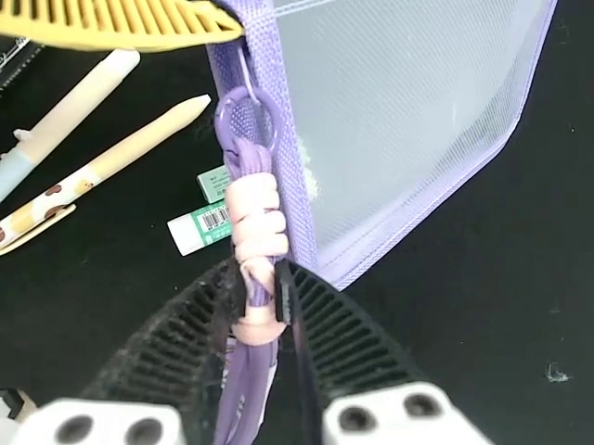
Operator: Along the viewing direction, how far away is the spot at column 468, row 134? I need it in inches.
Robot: Approximately 11.2in.
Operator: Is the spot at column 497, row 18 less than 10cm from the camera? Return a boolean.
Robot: false
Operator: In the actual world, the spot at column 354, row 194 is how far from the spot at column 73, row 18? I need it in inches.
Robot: That's roughly 7.4in.
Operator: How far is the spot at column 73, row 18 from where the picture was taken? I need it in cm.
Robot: Roughly 9.8cm from the viewpoint.
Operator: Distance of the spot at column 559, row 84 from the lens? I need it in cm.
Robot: The camera is 30.0cm from the spot at column 559, row 84.
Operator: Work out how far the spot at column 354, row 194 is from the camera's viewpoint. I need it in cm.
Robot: The depth is 26.0cm.
